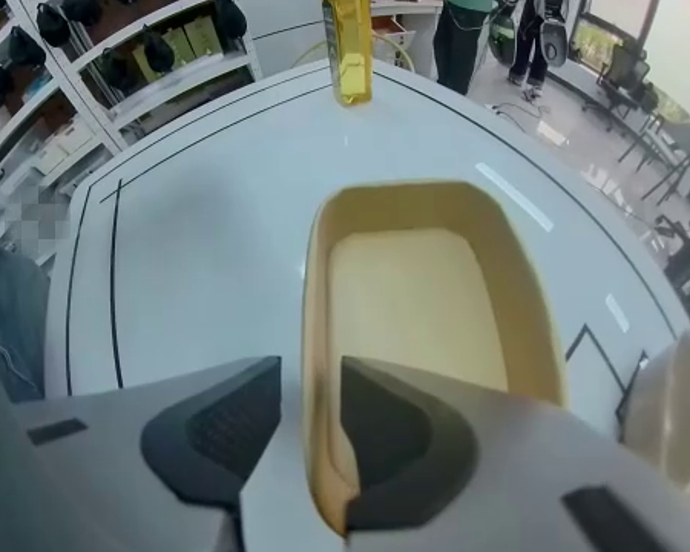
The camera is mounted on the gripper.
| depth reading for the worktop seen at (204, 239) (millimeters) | 173 |
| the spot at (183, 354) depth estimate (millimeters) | 135 |
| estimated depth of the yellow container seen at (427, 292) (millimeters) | 142 |
